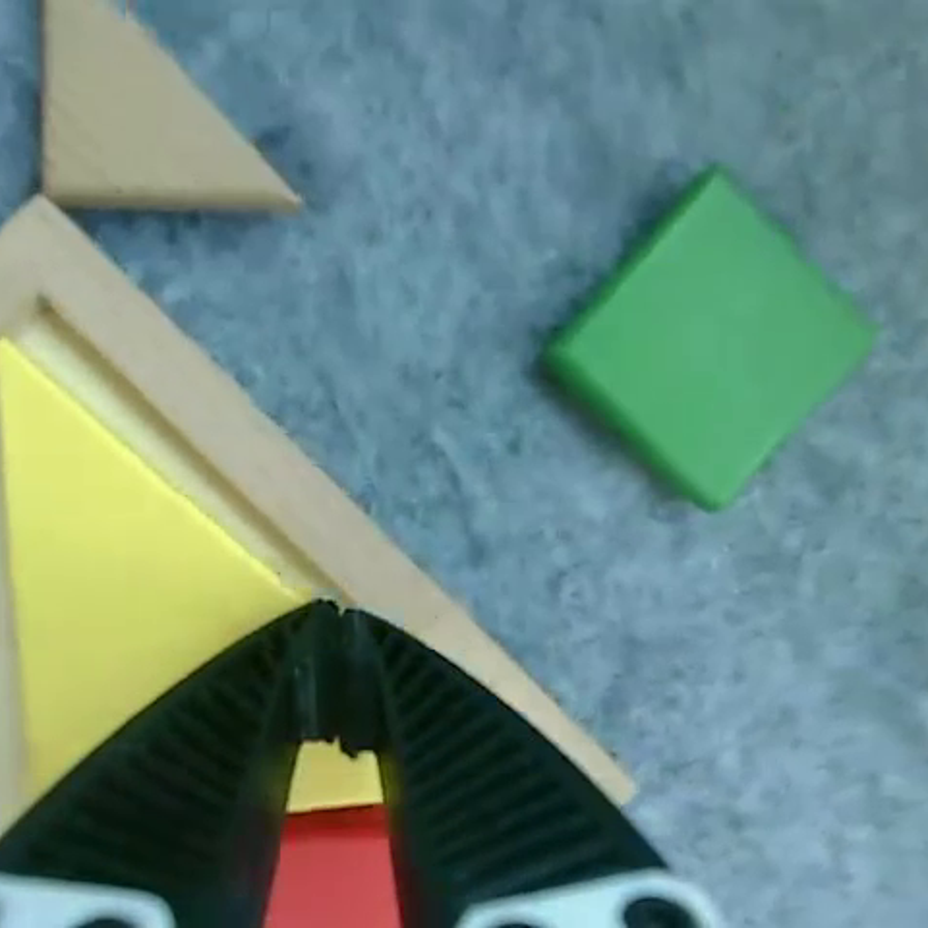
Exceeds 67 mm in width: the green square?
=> no
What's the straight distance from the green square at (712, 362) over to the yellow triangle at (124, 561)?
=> roughly 86 mm
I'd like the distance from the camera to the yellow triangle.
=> roughly 117 mm
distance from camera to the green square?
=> roughly 123 mm
